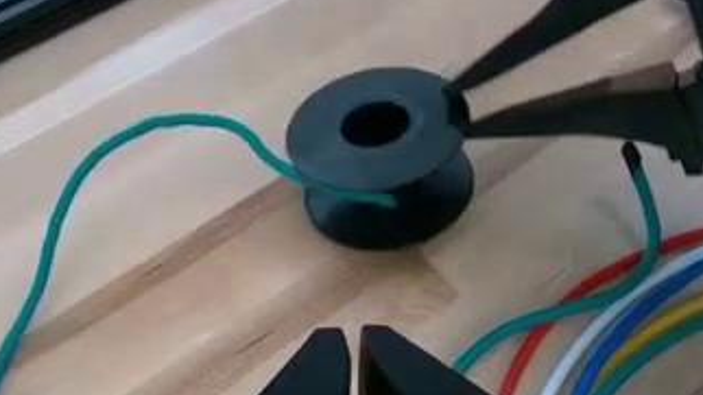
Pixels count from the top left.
The width of the small black spool is 58mm.
